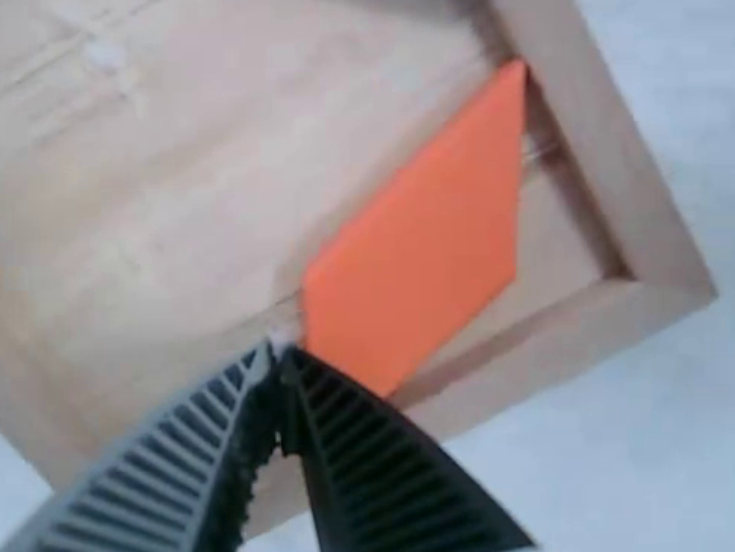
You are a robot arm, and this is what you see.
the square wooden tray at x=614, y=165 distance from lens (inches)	4.4
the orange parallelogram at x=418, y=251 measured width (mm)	28
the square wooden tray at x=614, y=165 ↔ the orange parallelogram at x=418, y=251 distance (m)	0.034
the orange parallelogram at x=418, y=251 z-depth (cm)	11.4
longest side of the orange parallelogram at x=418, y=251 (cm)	4.8
